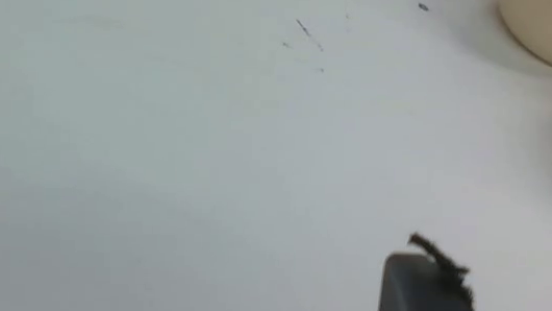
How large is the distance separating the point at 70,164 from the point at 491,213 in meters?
0.14

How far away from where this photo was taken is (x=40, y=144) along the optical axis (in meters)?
0.24

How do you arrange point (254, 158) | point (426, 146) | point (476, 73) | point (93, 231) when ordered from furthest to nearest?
point (476, 73)
point (426, 146)
point (254, 158)
point (93, 231)

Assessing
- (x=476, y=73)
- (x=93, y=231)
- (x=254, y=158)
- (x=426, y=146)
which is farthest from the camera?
(x=476, y=73)

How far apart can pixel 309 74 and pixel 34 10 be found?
0.09 m

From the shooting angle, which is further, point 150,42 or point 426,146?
point 426,146

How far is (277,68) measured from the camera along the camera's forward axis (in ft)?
0.99

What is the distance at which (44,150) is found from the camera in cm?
24.0

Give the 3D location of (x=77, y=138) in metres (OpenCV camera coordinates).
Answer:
(-0.053, -0.004, 0.247)

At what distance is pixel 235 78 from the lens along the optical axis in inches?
11.39

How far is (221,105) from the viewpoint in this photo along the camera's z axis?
0.918 feet

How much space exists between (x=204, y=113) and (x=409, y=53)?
0.10m

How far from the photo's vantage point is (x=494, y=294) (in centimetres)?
28.2

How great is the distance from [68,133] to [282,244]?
65 mm

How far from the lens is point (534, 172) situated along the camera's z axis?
326 mm

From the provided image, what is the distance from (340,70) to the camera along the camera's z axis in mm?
314

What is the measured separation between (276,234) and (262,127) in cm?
3.7

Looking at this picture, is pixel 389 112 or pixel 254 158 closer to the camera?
pixel 254 158

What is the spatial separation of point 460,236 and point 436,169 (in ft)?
0.08

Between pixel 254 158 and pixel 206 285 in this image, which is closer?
pixel 206 285

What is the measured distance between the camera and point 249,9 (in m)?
0.31

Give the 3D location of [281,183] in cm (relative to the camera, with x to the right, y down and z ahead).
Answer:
(0.2, 0.8, 27.1)

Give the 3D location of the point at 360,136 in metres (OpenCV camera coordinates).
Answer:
(0.026, -0.006, 0.299)
